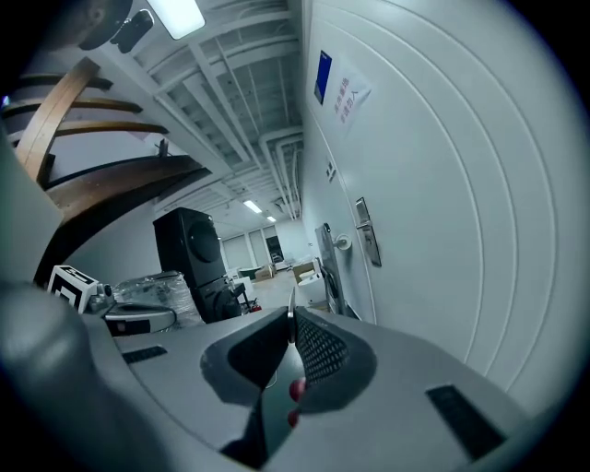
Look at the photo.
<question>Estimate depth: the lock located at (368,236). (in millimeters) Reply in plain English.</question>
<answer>The lock located at (368,236) is at a depth of 643mm.</answer>
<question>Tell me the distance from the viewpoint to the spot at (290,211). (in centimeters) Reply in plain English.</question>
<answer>The spot at (290,211) is at a depth of 438.9cm.</answer>
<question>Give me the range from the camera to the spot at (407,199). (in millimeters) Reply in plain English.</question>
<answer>The spot at (407,199) is at a depth of 346mm.</answer>
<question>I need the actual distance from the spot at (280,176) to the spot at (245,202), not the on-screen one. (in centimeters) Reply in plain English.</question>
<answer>The actual distance between the spot at (280,176) and the spot at (245,202) is close to 113.6cm.</answer>
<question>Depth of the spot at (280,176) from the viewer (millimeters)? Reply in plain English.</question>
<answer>From the viewpoint of this photo, the spot at (280,176) is 2386mm away.</answer>
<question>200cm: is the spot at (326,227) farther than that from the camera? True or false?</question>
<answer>false</answer>
